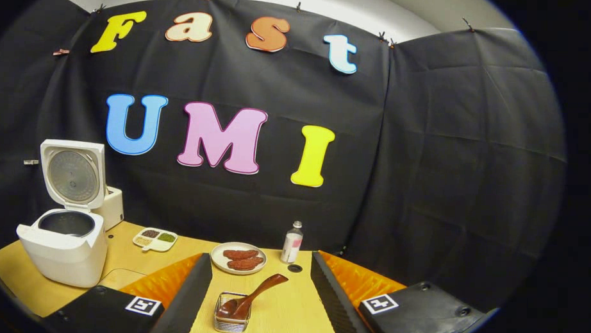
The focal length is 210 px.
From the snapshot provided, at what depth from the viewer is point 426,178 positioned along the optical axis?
74.2cm

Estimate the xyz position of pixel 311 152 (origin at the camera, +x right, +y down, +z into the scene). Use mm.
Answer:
(71, -70, 909)

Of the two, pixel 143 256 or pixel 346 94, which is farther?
pixel 346 94

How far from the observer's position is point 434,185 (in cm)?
69.7

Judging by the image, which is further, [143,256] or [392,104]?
[392,104]

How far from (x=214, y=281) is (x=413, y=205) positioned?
81.9 centimetres

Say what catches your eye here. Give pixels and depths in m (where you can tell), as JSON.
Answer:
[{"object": "plate", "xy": [238, 258], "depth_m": 0.639}, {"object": "wooden spoon", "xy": [260, 290], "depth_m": 0.366}, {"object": "open-lidded rice cooker", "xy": [65, 242]}]

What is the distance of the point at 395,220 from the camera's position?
0.823 meters

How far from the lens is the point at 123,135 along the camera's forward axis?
65.9 centimetres

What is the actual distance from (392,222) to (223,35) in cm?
124.0

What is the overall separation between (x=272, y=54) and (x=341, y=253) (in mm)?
1208

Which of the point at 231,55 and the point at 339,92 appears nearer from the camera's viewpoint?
the point at 231,55

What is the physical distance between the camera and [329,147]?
0.928 metres

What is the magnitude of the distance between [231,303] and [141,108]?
2.954ft

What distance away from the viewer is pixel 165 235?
65.3 cm

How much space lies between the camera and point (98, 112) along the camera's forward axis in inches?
22.49

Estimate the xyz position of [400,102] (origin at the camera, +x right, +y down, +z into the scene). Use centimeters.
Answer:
(55.4, -35.7, 90.9)

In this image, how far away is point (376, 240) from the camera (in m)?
0.874
